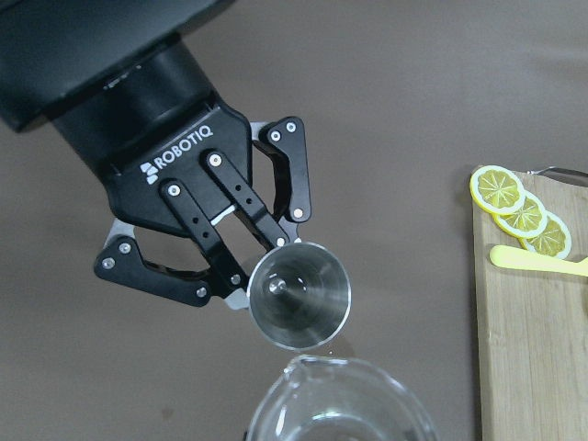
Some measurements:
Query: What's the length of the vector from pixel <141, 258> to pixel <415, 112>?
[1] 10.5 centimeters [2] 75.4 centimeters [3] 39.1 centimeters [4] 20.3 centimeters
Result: [3] 39.1 centimeters
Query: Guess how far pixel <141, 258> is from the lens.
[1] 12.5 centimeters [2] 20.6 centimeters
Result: [2] 20.6 centimeters
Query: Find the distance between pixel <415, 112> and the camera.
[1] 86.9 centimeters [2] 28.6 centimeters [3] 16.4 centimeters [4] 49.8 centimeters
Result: [4] 49.8 centimeters
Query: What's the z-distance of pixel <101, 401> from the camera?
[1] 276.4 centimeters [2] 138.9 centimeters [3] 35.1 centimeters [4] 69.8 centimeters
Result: [3] 35.1 centimeters
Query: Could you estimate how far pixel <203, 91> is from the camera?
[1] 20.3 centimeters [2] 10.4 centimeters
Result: [1] 20.3 centimeters
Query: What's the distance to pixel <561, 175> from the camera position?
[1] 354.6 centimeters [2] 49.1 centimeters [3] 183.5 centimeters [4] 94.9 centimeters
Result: [2] 49.1 centimeters
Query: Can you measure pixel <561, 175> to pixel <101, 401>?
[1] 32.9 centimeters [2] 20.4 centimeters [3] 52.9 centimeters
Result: [3] 52.9 centimeters
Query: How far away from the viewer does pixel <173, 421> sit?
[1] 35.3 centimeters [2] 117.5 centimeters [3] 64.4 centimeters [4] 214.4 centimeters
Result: [1] 35.3 centimeters
